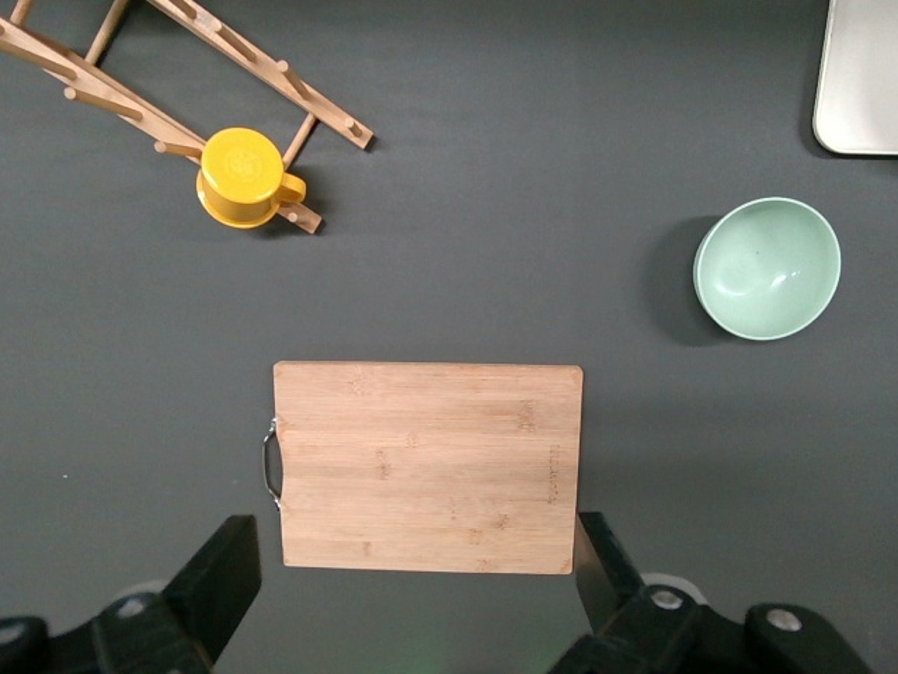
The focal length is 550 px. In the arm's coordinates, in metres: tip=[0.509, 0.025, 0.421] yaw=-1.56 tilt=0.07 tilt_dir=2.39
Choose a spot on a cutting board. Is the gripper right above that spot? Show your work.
Cutting board: pixel (428, 466)
Spot straight below the gripper: (462, 347)
Gap right in the image ≈ -0.039 m
Gap up in the image ≈ -0.131 m
Image right, in the arm's axes = (cos(yaw), sin(yaw)) = (cos(-1.56), sin(-1.56)) = (0.011, -1.000)
Image up, in the arm's axes = (-sin(yaw), cos(yaw)) = (1.000, 0.011)
Move = gap right × image right + gap up × image up = -0.039 × (0.011, -1.000) + (-0.131) × (1.000, 0.011) = (-0.131, 0.038) m
Target = tip + move = (0.509, 0.025) + (-0.131, 0.038) = (0.378, 0.063) m
Length of the move = √((-0.131)² + 0.038²) = 0.136 m
Lined up (within 0.02 m)? 0.136 ≥ 0.02, so no
